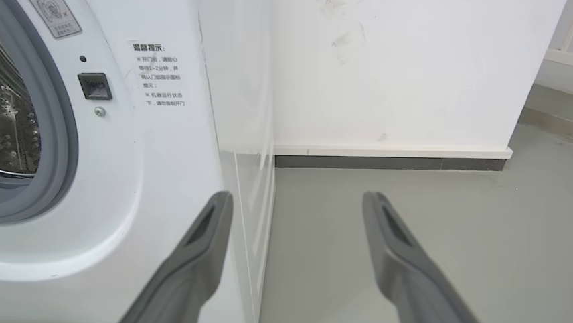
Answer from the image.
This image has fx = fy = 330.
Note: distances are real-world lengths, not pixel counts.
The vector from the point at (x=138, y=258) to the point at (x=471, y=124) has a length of 0.86 m.
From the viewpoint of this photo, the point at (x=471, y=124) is 0.88 m away.
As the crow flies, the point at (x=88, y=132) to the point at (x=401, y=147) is 0.81 m.
